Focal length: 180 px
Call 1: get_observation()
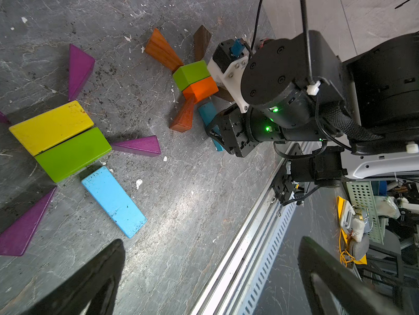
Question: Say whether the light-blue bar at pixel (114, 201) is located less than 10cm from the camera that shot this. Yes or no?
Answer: no

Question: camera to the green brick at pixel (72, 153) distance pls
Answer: about 18.3cm

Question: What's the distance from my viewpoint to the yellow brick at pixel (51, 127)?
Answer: about 17.4cm

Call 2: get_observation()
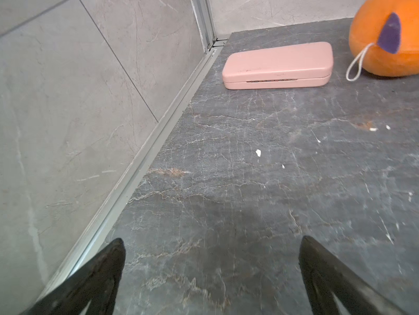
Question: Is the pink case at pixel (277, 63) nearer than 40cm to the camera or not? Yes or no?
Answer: yes

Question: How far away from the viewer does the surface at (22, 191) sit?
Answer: about 21.1cm

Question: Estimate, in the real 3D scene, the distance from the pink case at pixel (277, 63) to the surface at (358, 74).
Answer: about 10.1cm

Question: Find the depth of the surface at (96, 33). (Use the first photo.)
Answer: about 23.6cm

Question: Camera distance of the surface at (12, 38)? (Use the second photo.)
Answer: about 18.6cm

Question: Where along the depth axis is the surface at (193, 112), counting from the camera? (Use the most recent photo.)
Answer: about 29.8cm

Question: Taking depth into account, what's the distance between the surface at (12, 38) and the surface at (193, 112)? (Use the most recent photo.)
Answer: about 22.2cm

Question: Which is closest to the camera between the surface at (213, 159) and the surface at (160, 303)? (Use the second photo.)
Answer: the surface at (160, 303)

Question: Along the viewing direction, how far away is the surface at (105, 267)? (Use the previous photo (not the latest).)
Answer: about 8.0cm

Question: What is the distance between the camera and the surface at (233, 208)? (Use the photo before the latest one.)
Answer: about 35.4cm

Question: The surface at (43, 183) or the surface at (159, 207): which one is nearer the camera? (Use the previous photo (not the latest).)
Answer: the surface at (43, 183)

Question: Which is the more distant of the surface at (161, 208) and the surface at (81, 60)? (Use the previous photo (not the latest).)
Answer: the surface at (161, 208)

